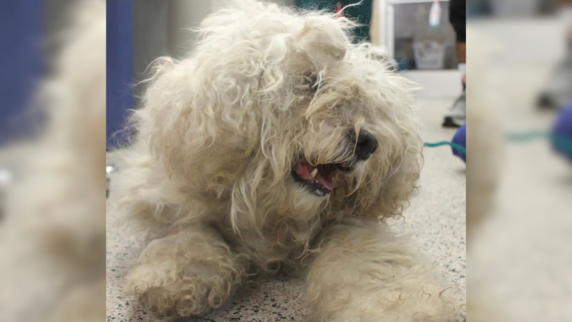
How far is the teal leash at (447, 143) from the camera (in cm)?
124.3
